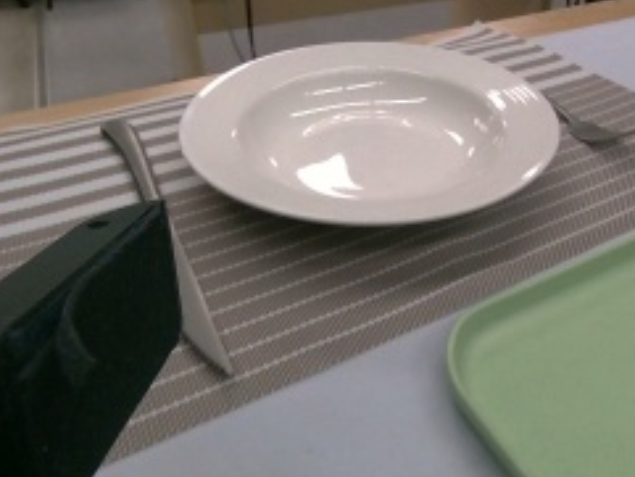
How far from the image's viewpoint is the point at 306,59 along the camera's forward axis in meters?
0.39

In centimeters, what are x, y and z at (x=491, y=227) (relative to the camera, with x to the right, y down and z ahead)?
(9.1, -0.5, 28.7)

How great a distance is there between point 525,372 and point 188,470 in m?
0.13

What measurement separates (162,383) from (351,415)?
7.4 cm

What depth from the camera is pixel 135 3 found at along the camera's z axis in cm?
287.4

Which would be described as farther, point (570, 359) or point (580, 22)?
point (580, 22)

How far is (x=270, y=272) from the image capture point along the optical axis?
27.4 cm

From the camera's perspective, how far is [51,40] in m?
2.54

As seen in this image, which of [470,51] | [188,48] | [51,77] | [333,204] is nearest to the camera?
[333,204]

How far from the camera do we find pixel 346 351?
0.23 m

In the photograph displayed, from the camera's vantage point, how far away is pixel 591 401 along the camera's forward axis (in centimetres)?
20.4

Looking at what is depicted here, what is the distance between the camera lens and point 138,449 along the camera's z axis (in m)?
0.21

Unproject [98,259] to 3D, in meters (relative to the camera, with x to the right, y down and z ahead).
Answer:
(-0.027, 0.003, 0.075)

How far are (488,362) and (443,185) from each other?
114 mm

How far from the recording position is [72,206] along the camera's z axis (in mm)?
327

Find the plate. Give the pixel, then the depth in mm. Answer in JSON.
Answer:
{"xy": [367, 125], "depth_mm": 364}

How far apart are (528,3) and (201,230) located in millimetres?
1941

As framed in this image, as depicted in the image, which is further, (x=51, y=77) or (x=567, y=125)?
(x=51, y=77)
